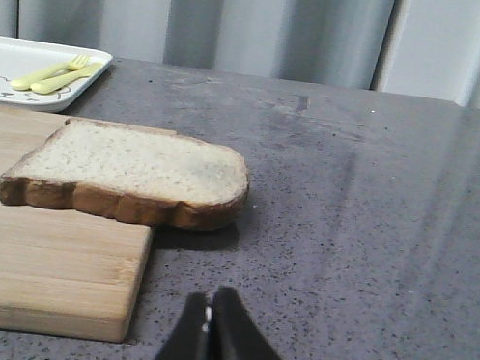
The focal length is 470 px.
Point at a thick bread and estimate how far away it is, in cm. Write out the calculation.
Pixel: (201, 195)
Edges: (22, 158), (246, 191)
Size in pixels = √((246 − 22)² + (191 − 158)²) = 226 px
True size ≈ 13.8 cm
Depth = focal length × true size / size in pixels = 470 × 13.8 / 226 = 28.7 cm
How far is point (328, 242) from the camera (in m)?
0.310
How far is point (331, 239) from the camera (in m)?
0.313
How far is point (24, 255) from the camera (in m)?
0.231
